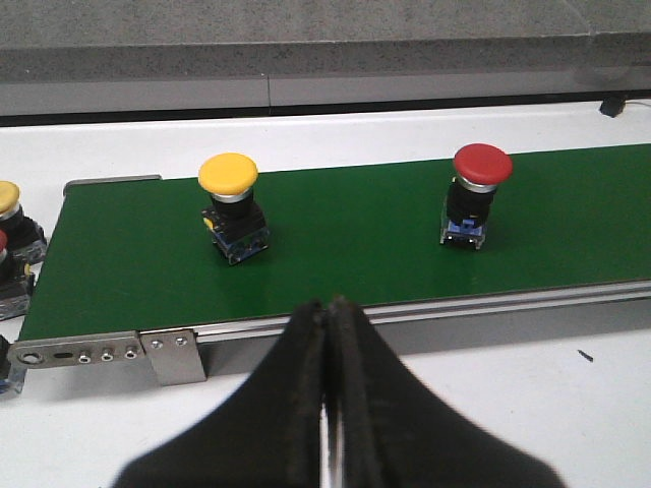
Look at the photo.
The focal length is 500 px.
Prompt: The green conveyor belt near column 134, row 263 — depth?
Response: approx. 14 in

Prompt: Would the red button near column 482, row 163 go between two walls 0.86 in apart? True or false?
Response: false

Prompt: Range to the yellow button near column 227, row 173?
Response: approx. 13 in

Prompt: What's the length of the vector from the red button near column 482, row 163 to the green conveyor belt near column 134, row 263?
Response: approx. 10 in

